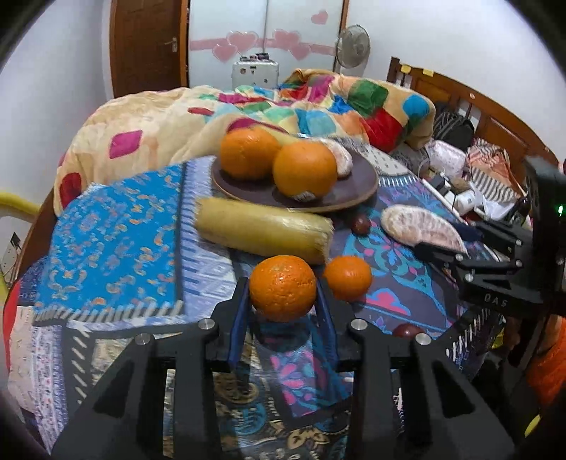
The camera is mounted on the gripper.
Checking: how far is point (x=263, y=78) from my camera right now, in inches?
54 in
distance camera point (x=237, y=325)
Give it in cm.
8 cm
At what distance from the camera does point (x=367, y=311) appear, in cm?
13 cm
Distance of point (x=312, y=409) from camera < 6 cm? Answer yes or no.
no
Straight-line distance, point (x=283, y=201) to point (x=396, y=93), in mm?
637 mm
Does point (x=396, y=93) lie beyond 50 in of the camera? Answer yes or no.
no
